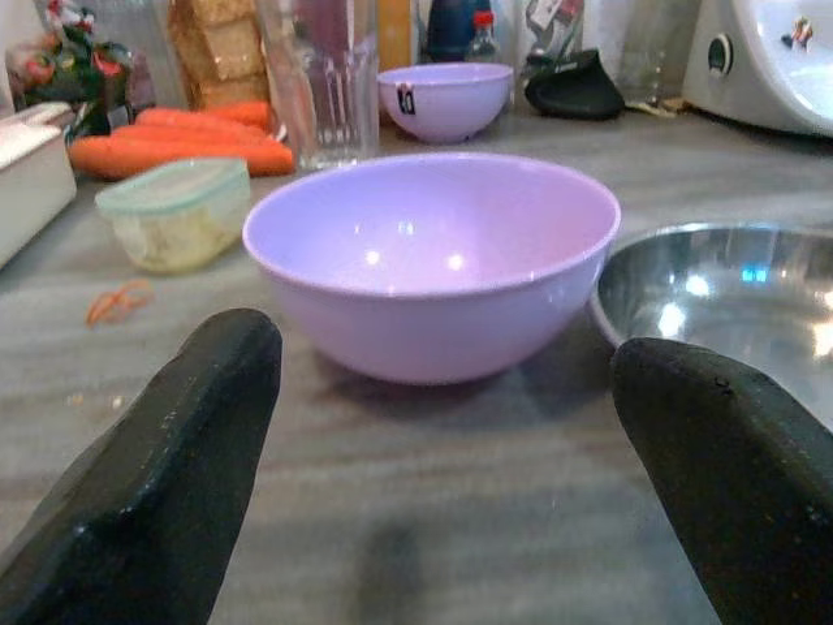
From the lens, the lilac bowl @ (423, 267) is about 253 millimetres away.
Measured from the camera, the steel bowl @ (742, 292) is 226 millimetres away.
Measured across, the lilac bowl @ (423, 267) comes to 112 millimetres.
